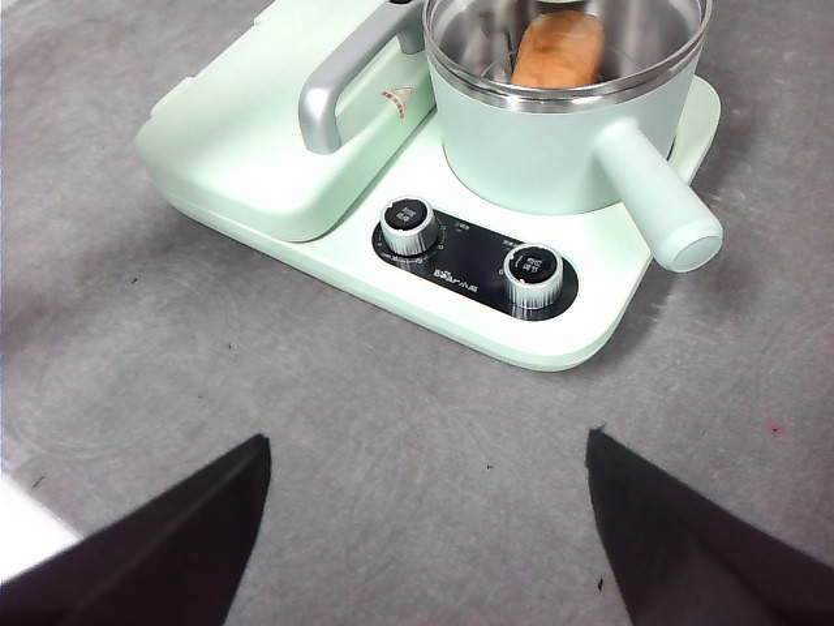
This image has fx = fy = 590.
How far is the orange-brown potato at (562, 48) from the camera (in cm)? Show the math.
Actual size: about 4.5 cm
Opposite edges: (520, 46), (602, 51)
Size in the image = sqrt((602 - 520)^2 + (51 - 46)^2) = 82 px
Depth = focal length * actual size / size in the image = 590 * 4.5 / 82 = 32.4 cm
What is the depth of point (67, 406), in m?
0.41
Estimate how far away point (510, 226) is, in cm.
36.9
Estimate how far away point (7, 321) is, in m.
0.46
